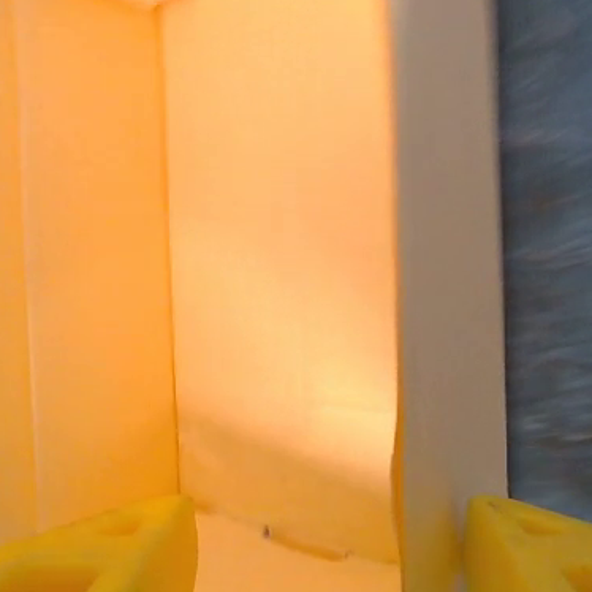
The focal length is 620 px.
camera-to-paper box located at (x=274, y=280) distance (cm): 14.8
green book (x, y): green book not visible
